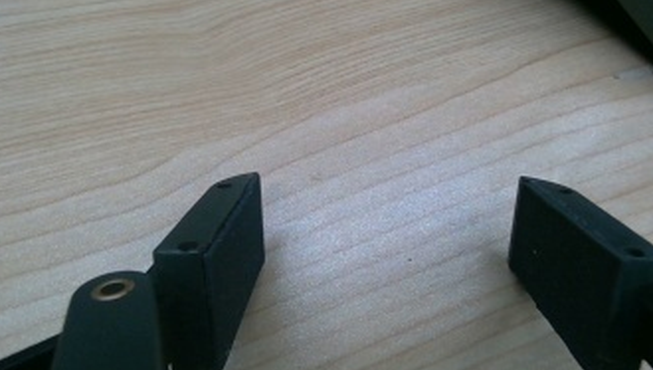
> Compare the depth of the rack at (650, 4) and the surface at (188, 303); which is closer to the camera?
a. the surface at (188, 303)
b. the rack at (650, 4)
a
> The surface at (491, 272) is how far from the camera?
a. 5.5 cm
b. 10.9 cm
b
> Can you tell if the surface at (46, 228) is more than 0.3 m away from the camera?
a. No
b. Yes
a
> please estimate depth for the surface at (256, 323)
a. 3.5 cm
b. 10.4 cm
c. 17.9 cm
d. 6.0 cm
b
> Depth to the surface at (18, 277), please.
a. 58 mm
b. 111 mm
b
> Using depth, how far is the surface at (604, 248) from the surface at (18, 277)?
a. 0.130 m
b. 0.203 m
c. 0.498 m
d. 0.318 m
a
